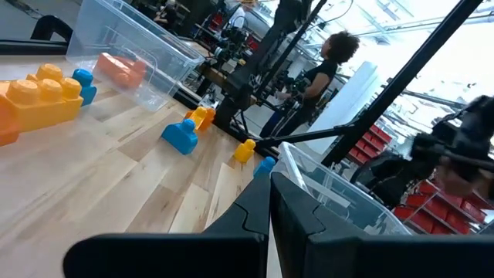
Input: How far in front of the end effector tip, along its axis, is the small blue block near (179, 134)?
Output: 0.369 m
Input: How far do the fingertips need to slide left or right to match up with the small blue block near (179, 134)?
Output: 0.147 m left
